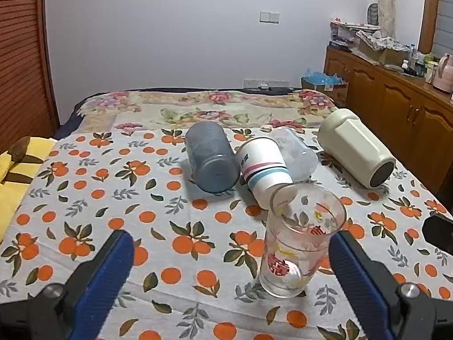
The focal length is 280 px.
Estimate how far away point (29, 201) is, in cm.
31.5
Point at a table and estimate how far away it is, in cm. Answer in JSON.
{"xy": [164, 318], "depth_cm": 22.0}
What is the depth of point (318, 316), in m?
0.232
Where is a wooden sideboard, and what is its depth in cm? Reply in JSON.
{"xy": [406, 103], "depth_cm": 147.4}
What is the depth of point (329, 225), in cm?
20.6
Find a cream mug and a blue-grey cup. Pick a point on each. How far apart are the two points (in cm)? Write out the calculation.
Cream mug: at (356, 148), depth: about 41.3 cm
Blue-grey cup: at (211, 157), depth: about 36.1 cm
Difference across the image: about 22.9 cm
Depth difference = 41.3 - 36.1 = 5.2 cm
Straight-line distance = sqrt(difference across the image^2 + depth difference^2) = sqrt(22.9^2 + 5.2^2) = 23.5 cm
